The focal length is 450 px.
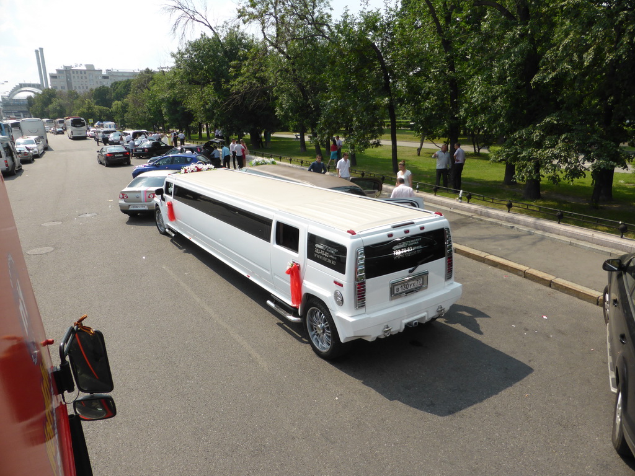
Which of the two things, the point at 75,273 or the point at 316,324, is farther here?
the point at 75,273

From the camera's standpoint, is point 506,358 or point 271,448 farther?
point 506,358

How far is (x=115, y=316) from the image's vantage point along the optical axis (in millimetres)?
7621

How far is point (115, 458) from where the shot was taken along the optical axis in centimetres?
455

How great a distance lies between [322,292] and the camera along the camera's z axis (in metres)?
5.97

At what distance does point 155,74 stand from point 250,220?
5715 centimetres

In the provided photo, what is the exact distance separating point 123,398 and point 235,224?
361cm

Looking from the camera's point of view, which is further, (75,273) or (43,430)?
(75,273)

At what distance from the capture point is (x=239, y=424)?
4.96 metres

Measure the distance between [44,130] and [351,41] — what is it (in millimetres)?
43827

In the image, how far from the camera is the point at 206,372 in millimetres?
5965

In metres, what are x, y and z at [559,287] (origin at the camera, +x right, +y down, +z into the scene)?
(4.48, 0.92, 8.27)

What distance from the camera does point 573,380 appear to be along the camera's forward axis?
563 cm

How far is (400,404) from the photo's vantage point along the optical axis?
5.26 metres

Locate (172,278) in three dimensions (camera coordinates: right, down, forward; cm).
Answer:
(-304, 85, 930)

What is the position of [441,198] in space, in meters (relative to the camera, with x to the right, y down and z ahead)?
(4.12, -1.33, 14.77)

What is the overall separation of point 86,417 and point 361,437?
310cm

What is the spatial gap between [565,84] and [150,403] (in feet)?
44.7

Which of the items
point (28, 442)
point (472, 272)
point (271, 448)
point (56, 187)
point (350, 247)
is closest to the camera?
point (28, 442)

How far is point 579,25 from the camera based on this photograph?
1065 cm

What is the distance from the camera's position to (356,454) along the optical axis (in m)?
4.51

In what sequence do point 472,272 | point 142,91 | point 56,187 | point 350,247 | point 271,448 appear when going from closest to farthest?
point 271,448 → point 350,247 → point 472,272 → point 56,187 → point 142,91

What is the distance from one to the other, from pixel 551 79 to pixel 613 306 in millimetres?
9049
